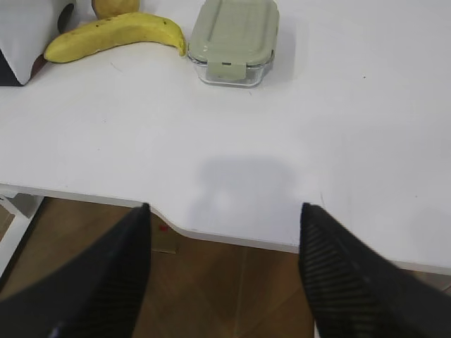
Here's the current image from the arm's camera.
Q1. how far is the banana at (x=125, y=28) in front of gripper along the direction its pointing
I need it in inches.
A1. 16.6

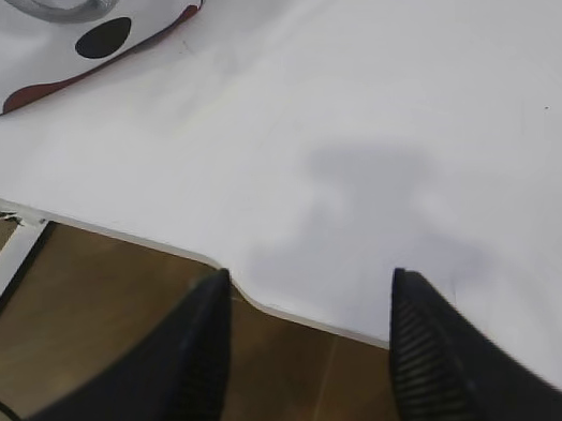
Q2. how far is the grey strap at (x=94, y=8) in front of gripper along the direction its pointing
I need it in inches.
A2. 12.4

